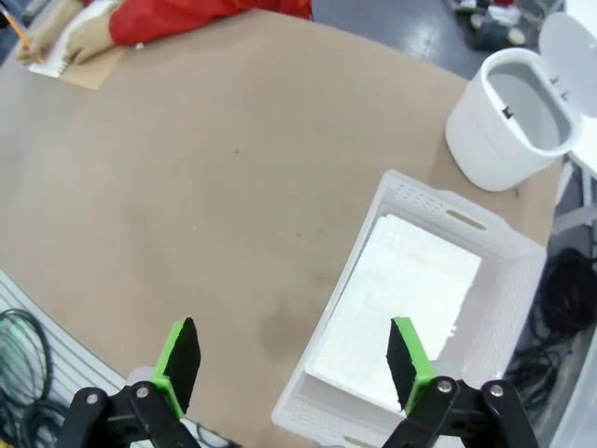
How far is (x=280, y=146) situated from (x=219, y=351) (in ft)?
0.90

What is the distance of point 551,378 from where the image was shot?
110.9cm

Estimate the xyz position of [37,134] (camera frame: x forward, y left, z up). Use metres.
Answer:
(0.476, 0.486, 0.181)

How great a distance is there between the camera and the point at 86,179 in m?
0.45

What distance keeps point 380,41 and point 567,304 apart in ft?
5.02

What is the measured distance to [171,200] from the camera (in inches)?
16.98

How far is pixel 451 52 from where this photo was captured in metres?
1.43

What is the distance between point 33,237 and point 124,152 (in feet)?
0.73

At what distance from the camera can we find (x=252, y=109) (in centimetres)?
44.6

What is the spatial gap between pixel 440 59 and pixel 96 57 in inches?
59.85

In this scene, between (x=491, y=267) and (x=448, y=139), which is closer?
(x=491, y=267)

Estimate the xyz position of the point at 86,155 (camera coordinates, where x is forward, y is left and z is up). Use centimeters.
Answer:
(45.6, 34.0, 12.3)

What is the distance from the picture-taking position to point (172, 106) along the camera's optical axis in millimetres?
457

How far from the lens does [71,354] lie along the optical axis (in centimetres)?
54.5

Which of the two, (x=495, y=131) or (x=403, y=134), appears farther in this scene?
(x=403, y=134)

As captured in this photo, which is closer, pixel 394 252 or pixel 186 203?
pixel 394 252

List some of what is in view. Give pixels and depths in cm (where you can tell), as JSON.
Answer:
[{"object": "white round bin", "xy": [508, 112], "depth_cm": 28.3}, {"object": "white mesh basket", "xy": [423, 197]}]

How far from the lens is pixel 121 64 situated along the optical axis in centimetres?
48.3
